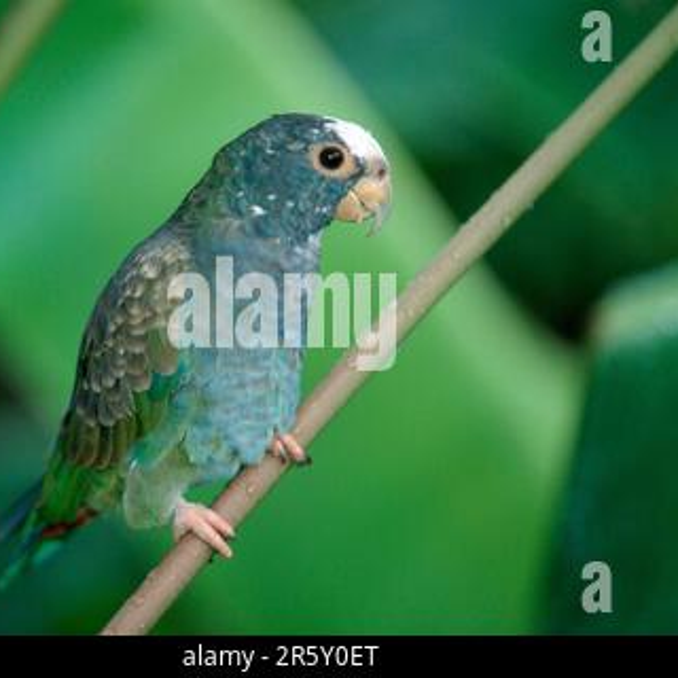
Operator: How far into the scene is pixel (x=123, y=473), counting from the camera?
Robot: That's 88.8 centimeters.
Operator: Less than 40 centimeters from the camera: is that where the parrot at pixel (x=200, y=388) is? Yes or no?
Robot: no
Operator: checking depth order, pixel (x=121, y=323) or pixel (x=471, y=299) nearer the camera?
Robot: That would be pixel (x=121, y=323).
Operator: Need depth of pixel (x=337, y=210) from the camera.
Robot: Roughly 87.6 centimeters from the viewpoint.
